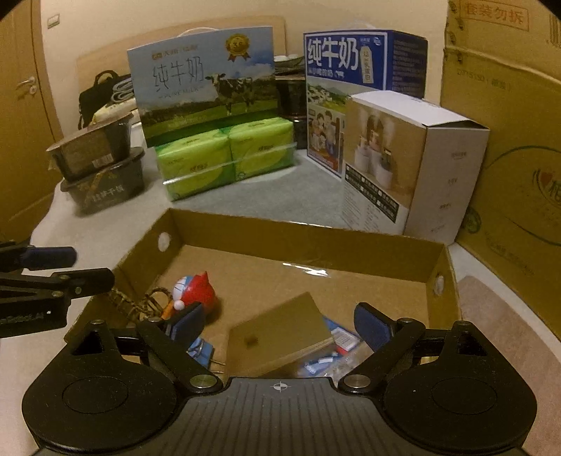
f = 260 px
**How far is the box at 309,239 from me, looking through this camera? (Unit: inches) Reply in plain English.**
In this image, the depth of the box at 309,239 is roughly 11.2in.

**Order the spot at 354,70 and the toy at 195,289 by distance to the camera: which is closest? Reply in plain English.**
Checking the spot at 354,70 against the toy at 195,289, the one with less depth is the toy at 195,289.

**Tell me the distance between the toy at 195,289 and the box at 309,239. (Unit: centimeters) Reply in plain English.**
The distance of the toy at 195,289 from the box at 309,239 is about 13.1cm.

